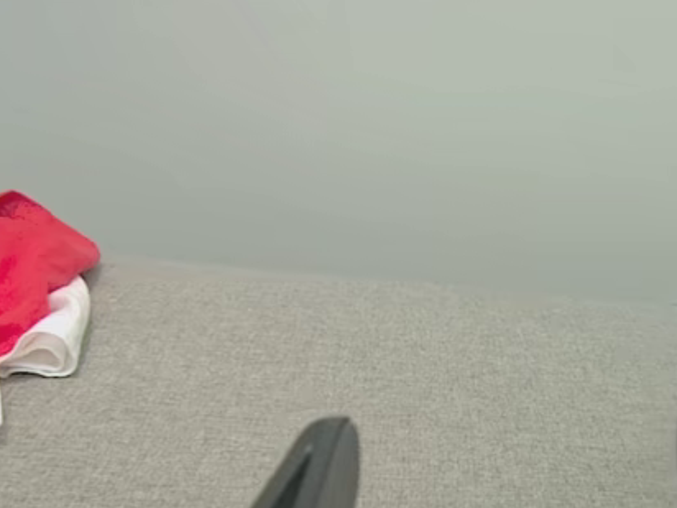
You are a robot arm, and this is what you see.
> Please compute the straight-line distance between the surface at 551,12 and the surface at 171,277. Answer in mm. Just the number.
380
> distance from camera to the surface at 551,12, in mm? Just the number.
645
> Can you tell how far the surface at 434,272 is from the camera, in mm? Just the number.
749
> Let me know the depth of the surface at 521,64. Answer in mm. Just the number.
665
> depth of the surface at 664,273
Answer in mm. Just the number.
723
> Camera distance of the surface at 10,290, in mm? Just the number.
375
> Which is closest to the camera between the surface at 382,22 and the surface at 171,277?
surface at 171,277
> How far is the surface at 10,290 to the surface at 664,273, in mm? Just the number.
556
